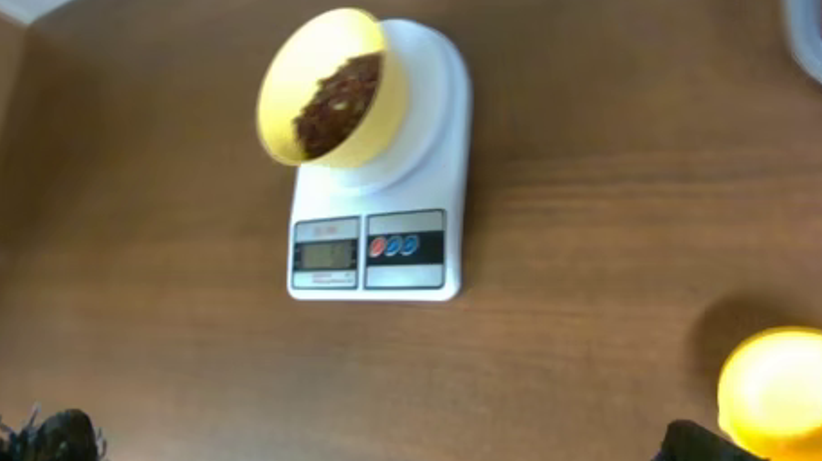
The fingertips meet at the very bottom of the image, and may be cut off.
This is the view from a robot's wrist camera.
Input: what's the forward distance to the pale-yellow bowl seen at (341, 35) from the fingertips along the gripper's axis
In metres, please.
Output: 0.394 metres.
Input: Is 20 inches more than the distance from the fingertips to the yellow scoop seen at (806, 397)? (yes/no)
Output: Yes.
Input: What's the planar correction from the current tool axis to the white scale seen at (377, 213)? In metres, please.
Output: Left 0.006 metres / down 0.099 metres.
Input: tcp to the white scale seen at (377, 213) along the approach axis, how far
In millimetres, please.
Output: 333 millimetres.
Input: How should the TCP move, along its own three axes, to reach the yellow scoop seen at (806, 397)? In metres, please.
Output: Right 0.199 metres / down 0.114 metres / forward 0.146 metres.
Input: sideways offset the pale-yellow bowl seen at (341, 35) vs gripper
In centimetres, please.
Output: Left 3.4 centimetres.
